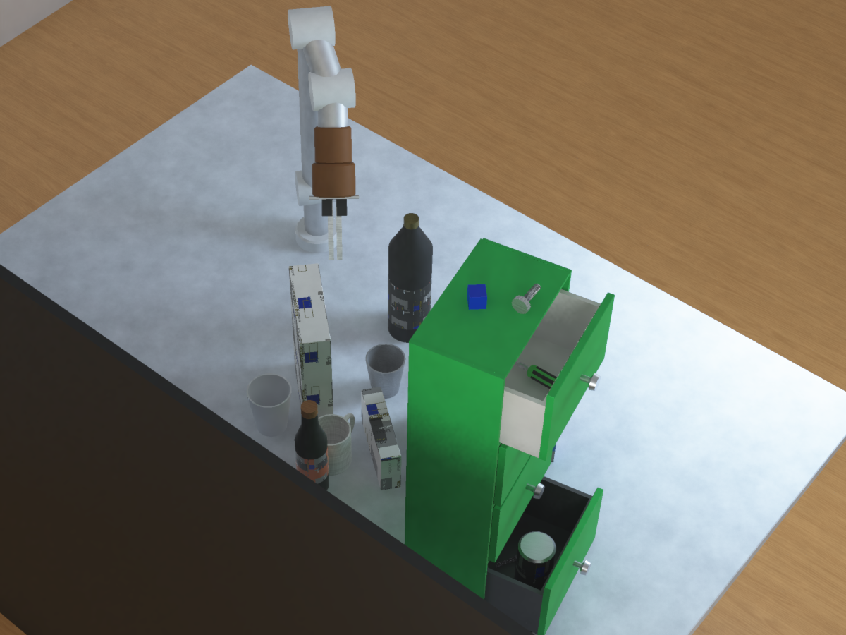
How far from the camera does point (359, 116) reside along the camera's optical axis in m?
4.912

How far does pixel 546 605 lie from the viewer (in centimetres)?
254.3

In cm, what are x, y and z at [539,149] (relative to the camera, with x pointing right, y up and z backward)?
(37.6, 54.2, -482.1)

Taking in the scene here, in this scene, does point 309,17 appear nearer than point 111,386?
No

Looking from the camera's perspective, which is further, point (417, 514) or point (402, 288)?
point (402, 288)

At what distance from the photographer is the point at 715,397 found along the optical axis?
9.880ft

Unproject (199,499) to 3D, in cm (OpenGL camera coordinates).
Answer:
(-36.1, -29.4, -240.9)

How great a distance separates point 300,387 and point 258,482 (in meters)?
0.643

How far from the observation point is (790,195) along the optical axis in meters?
4.696

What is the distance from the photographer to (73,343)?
2374mm

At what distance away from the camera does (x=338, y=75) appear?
9.313ft

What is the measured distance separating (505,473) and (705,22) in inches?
131.46

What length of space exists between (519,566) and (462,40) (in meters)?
2.943

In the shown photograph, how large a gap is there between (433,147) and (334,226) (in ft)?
5.217

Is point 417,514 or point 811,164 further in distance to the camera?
point 811,164

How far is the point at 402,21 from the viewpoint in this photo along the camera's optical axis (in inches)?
207.74

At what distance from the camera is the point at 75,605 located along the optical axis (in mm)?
3171
